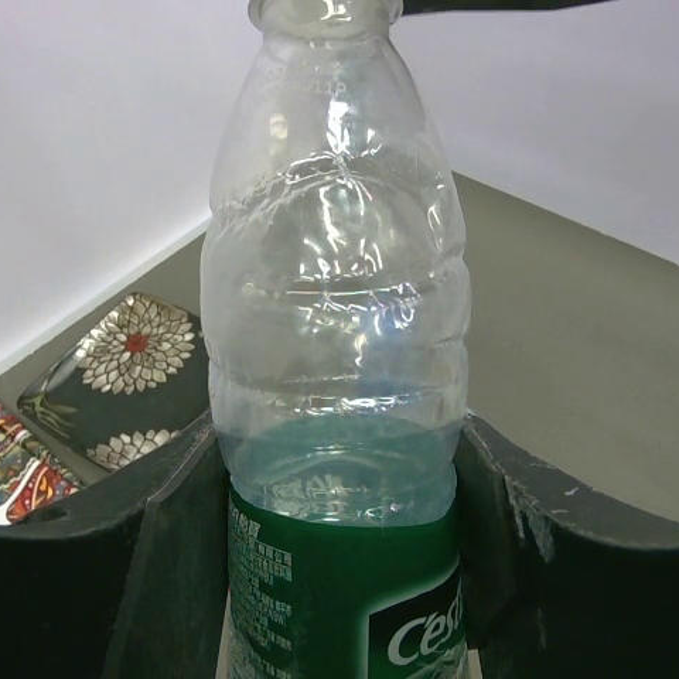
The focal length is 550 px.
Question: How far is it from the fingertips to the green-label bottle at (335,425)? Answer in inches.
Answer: It's 2.2in.

